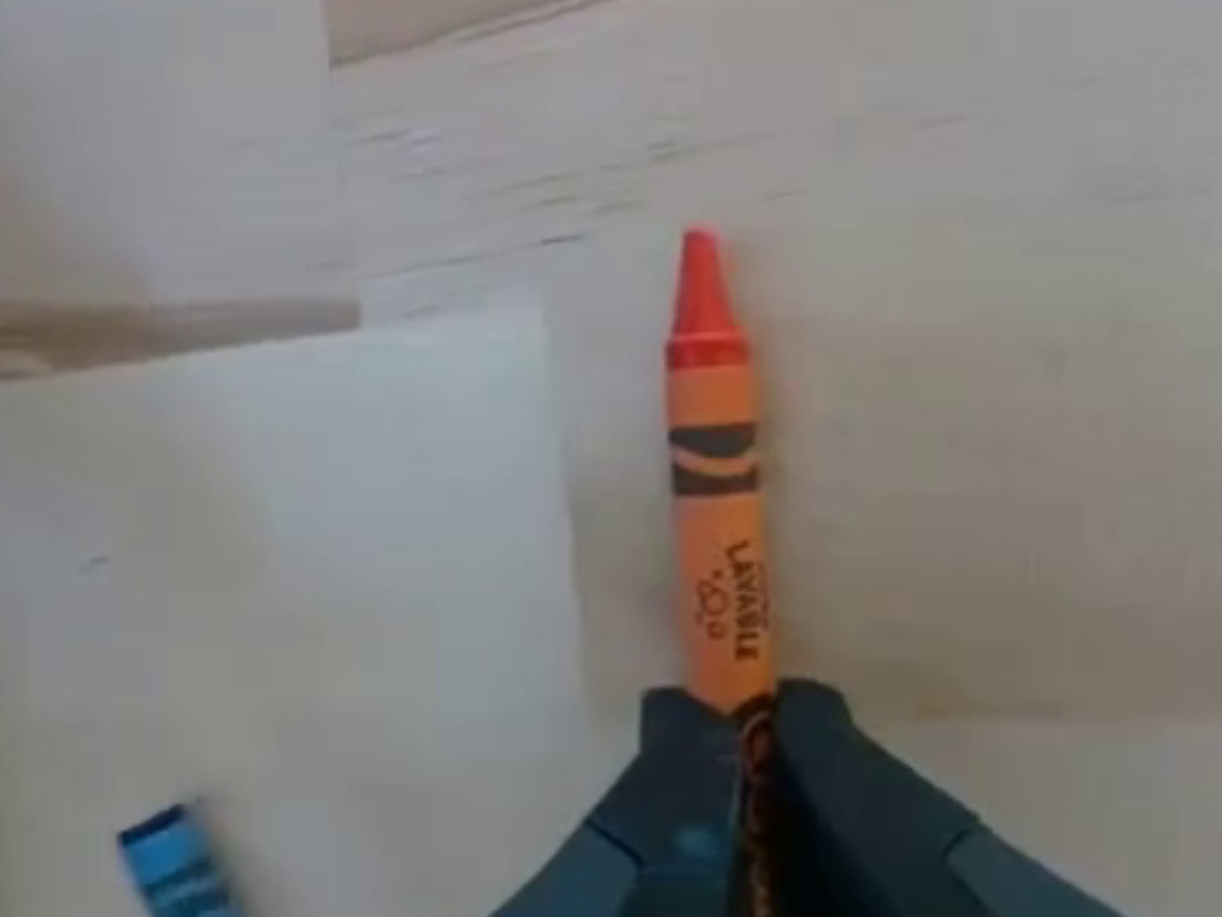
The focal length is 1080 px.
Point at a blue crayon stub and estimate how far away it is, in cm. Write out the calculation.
Position in the image: (177, 878)
Edges: (144, 909), (228, 871)
Size in pixels = sqrt((228 - 144)**2 + (909 - 871)**2) = 92 px
Real size ~ 1.2 cm
Depth = focal length * real size / size in pixels = 1080 * 1.2 / 92 = 14.1 cm
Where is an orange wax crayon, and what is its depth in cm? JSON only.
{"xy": [715, 586], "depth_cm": 10.0}
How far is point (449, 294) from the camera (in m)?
0.110
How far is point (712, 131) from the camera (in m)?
0.099
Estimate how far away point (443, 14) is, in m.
0.105
